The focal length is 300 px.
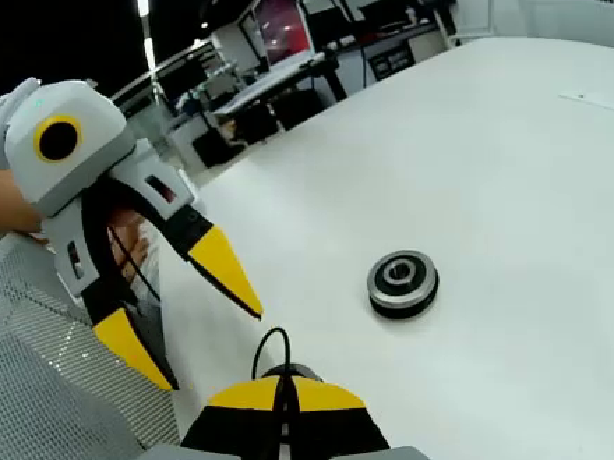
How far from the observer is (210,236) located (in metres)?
0.139

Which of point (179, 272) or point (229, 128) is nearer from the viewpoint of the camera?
point (179, 272)

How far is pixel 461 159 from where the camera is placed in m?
0.258

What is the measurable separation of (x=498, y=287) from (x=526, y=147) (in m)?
0.177

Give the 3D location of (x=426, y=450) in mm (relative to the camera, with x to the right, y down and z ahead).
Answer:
(56, 99, 98)

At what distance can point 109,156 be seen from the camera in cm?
14.1

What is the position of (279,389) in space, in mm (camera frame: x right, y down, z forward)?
(-8, 54, 90)

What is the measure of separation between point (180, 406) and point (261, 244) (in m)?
0.168

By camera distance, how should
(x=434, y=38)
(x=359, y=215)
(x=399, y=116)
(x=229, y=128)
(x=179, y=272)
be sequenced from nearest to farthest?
(x=359, y=215)
(x=179, y=272)
(x=399, y=116)
(x=434, y=38)
(x=229, y=128)

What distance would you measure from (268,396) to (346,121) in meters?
0.472

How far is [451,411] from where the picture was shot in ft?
0.352

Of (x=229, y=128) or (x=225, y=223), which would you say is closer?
(x=225, y=223)

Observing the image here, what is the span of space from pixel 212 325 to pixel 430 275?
0.169 m

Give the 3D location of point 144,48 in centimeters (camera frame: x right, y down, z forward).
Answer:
(-244.9, -284.6, 341.7)

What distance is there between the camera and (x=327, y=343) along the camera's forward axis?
170mm

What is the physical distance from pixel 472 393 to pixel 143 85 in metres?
5.511

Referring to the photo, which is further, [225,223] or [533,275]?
[225,223]

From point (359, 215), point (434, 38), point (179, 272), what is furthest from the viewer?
point (434, 38)

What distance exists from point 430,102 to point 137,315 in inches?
18.52

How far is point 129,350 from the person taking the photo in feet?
0.368

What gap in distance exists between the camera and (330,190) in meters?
0.315

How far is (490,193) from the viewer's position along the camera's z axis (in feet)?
0.675

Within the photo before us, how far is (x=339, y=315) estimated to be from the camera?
0.183 metres
